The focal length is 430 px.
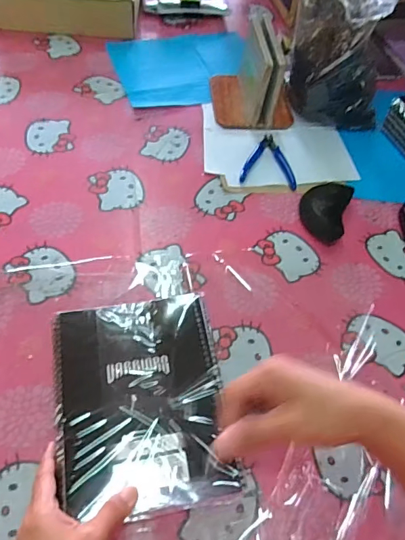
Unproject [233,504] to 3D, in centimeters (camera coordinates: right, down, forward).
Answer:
(3.0, 22.7, 41.9)

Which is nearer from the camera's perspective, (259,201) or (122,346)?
(122,346)

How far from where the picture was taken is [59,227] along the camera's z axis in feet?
1.912

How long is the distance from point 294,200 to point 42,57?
1.765ft

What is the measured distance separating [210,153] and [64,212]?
244 mm

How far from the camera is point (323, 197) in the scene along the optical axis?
0.617m

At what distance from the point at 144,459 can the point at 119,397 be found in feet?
0.197

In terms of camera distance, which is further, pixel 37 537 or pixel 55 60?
pixel 55 60

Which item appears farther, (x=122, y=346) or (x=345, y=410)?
(x=122, y=346)

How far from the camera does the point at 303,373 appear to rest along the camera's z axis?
1.012 ft

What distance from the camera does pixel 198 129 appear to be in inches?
28.22

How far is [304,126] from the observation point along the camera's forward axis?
741 millimetres

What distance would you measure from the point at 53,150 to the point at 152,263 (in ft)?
0.850

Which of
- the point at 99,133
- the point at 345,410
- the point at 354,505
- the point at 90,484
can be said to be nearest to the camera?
the point at 345,410

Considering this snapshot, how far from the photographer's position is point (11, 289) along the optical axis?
0.522 metres

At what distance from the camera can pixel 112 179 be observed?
63.9 centimetres

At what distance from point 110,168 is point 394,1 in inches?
17.35

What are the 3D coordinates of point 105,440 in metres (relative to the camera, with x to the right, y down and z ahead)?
(-0.086, 0.151, 0.385)

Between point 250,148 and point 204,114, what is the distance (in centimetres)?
11.2

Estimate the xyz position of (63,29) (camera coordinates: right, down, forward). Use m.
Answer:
(-0.272, -0.471, 0.848)

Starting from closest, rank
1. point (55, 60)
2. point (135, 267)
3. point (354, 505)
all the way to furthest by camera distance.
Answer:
point (354, 505), point (135, 267), point (55, 60)

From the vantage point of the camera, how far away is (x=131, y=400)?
0.406 metres

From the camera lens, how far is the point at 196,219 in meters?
0.613
